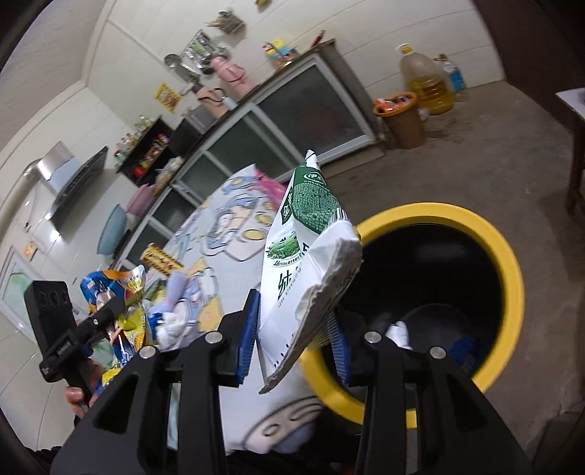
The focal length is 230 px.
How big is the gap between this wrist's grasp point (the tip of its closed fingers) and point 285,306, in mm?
42

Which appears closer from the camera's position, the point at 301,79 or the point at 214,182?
the point at 301,79

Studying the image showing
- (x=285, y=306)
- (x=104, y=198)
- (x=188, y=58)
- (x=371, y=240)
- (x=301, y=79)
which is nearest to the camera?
(x=285, y=306)

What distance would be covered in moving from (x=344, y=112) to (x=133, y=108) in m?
2.44

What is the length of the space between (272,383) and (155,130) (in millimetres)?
2839

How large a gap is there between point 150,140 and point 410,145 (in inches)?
104.38

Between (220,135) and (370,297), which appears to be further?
(220,135)

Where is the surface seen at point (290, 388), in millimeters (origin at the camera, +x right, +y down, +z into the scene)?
(-2, 171, 215)

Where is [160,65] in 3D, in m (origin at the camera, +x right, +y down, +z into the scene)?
(-1.256, -1.641, 1.377)

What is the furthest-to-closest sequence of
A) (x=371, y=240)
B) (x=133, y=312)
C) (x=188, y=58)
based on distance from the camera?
(x=188, y=58)
(x=371, y=240)
(x=133, y=312)

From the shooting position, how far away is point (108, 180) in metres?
1.87

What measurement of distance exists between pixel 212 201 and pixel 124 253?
4.411 feet

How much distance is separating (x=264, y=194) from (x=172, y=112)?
2.03 m

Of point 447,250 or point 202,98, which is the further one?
point 202,98

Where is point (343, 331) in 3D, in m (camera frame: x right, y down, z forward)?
(0.021, 0.038, 0.084)

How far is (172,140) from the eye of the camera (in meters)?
1.74

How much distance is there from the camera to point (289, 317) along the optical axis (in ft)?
0.28

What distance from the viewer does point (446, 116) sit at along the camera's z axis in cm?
100.9

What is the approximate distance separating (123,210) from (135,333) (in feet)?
6.91

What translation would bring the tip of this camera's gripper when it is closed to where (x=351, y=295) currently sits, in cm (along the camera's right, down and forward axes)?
(9.2, 5.4, 20.6)

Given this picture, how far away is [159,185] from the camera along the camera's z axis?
2.01 meters

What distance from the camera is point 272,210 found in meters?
0.62

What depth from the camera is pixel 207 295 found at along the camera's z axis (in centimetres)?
39.1

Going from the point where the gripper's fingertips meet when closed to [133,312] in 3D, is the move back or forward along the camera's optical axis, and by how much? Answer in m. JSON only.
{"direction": "forward", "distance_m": 0.061}

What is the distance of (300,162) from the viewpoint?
139.6cm

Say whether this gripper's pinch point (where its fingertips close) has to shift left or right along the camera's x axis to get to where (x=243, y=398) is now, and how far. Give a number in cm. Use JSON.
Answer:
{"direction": "left", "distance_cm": 5.6}

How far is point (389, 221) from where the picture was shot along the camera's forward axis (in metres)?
0.29
